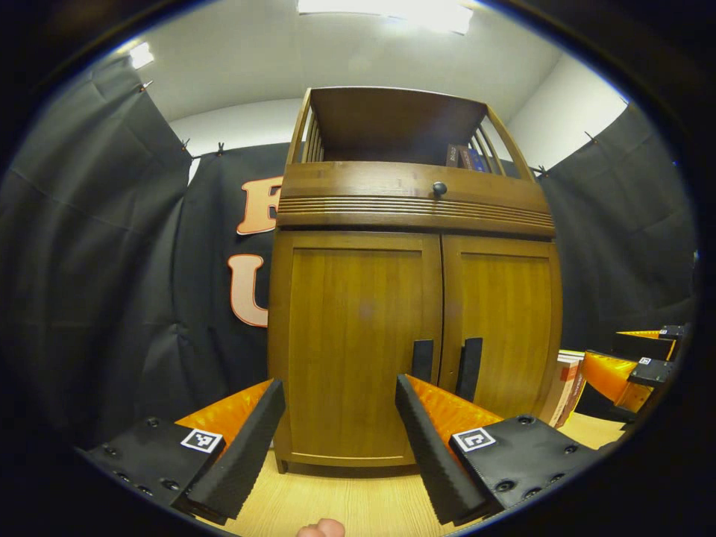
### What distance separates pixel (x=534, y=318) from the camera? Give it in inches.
14.0 in or so.

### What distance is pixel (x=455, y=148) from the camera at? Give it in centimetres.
I'd say 64.9 cm.

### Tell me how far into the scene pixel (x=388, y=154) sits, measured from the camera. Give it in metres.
0.858 m, roughly.

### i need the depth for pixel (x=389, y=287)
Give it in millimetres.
Its depth is about 375 mm.

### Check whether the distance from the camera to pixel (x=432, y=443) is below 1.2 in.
No

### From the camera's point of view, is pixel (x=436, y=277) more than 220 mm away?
Yes

